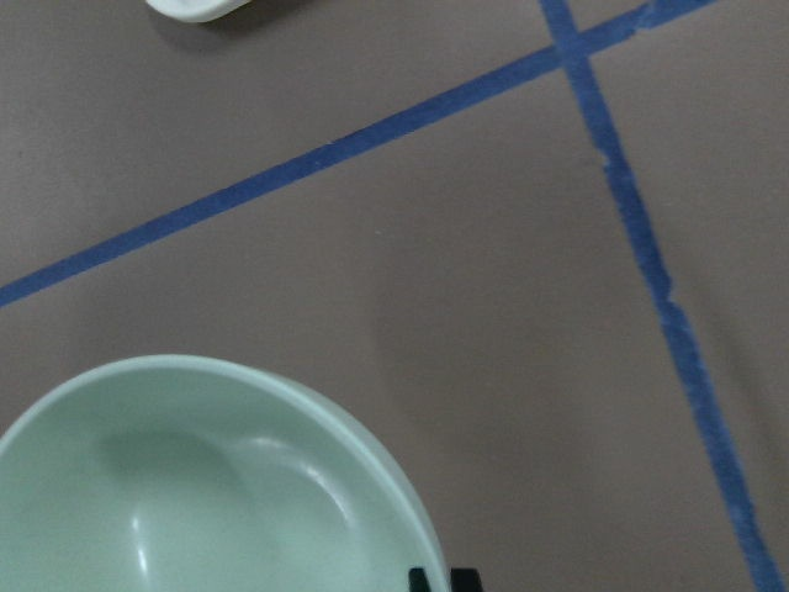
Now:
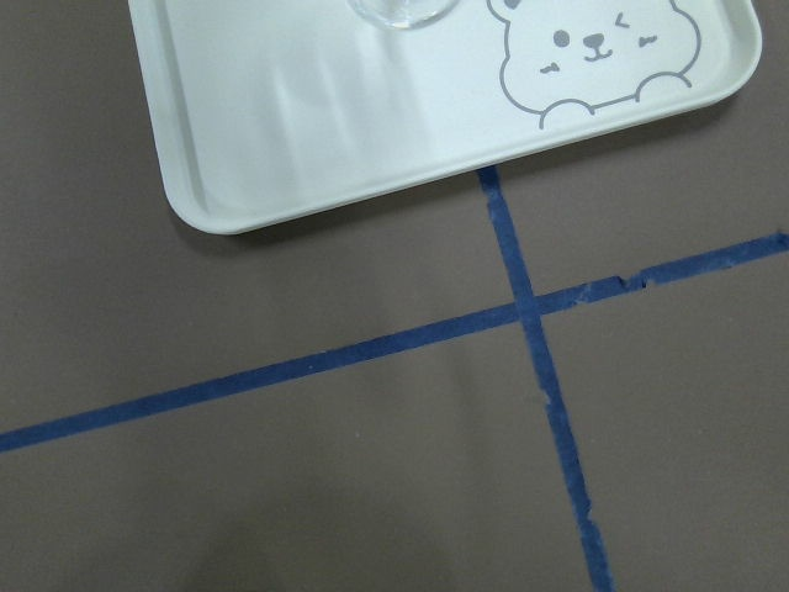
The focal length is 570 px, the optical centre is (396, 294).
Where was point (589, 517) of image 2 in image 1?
[671, 299]
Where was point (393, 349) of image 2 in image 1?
[409, 127]
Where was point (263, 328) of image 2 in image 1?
[261, 127]
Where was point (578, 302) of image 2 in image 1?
[638, 30]
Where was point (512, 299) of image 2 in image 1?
[550, 40]
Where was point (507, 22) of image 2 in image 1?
out of view
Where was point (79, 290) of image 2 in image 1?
[73, 118]
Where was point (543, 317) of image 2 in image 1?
[591, 57]
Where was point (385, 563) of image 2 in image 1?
[421, 373]
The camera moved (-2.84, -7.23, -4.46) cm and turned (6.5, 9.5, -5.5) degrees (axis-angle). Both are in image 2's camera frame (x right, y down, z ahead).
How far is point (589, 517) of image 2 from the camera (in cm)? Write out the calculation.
Match in image 1: (671, 299)
Lens distortion: small
Corrected for the turn = (671, 299) rotated by (-6.5, -9.5, 5.5) degrees = (560, 382)
Disparity in y = 382 - 517 = -135 px
Pixels from centre = 382 - 294 = 88 px
Depth = (focal length * move down - pixels from centre * move ahead) / disparity = (570 * (-7.23) - 88 * (-4.46)) / (-135) = (-4121.1 - (-392.48)) / (-135) = -3728.62 / (-135) = 27.6 cm
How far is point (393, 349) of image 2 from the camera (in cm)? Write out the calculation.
Match in image 1: (409, 127)
Lens distortion: small
Corrected for the turn = (409, 127) rotated by (-6.5, -9.5, 5.5) degrees = (328, 192)
Disparity in y = 192 - 349 = -157 px
Pixels from centre = 192 - 294 = -102 px
Depth = (focal length * move down - pixels from centre * move ahead) / disparity = (570 * (-7.23) - (-102) * (-4.46)) / (-157) = (-4121.1 - 454.92) / (-157) = -4576.02 / (-157) = 29.1 cm
